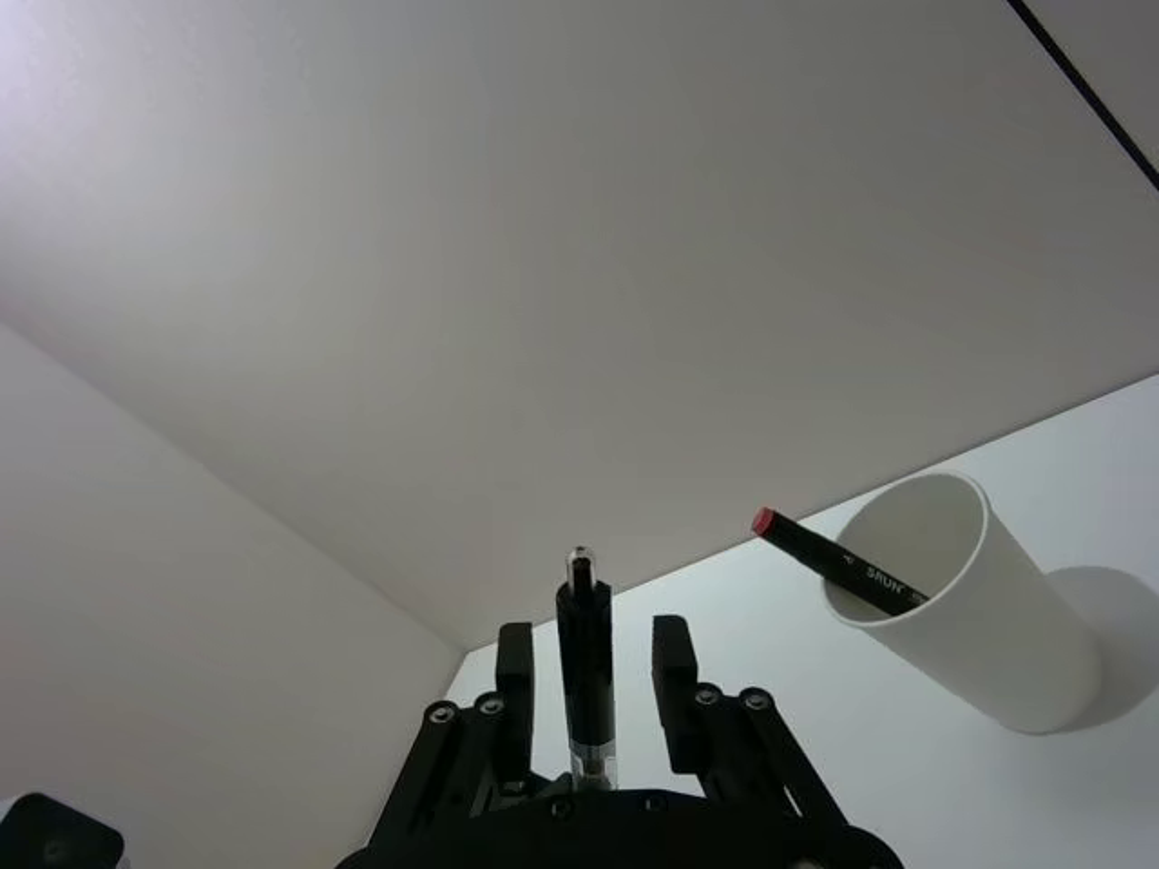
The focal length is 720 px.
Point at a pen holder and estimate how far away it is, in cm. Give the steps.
Position in the image: (996, 634)
Opposite edges: (929, 675), (1015, 541)
Size in pixels = sqrt((1015 - 929)**2 + (675 - 541)**2) = 159 px
Actual size ~ 7.3 cm
Depth = focal length * actual size / size in pixels = 720 * 7.3 / 159 = 33.1 cm
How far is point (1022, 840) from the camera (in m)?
0.32
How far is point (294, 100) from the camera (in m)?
0.51
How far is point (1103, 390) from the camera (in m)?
0.45
